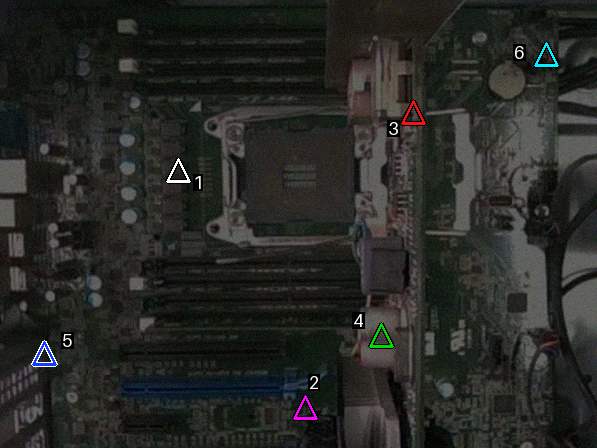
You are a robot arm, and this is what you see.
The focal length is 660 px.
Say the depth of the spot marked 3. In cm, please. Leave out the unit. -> 12.3
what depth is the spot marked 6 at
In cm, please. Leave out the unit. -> 33.8
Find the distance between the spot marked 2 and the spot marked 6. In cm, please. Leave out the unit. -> 23.2
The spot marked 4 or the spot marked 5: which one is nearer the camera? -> spot marked 4
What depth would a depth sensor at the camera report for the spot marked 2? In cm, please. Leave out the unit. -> 36.6
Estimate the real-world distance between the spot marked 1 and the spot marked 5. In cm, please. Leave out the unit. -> 12.6
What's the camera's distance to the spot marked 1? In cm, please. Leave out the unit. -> 35.9
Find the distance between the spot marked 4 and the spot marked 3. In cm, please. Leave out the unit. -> 5.0
